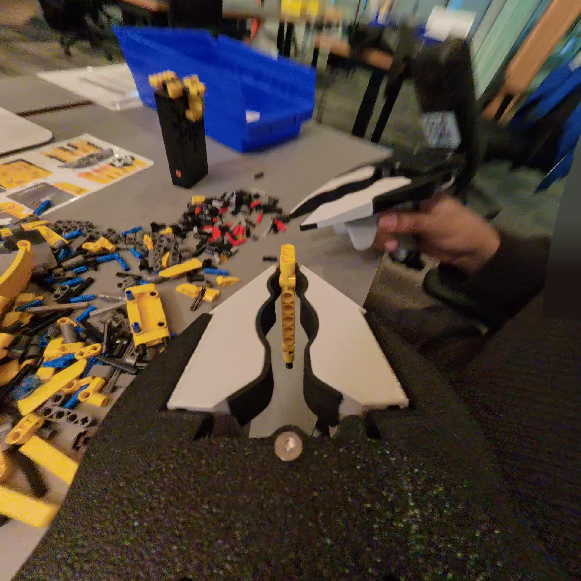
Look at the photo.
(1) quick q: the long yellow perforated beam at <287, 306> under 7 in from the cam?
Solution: Yes.
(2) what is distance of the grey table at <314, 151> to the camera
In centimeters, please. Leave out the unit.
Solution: 48.1
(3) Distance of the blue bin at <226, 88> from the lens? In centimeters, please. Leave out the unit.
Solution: 35.2
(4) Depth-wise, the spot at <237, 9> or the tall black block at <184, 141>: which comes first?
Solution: tall black block at <184, 141>
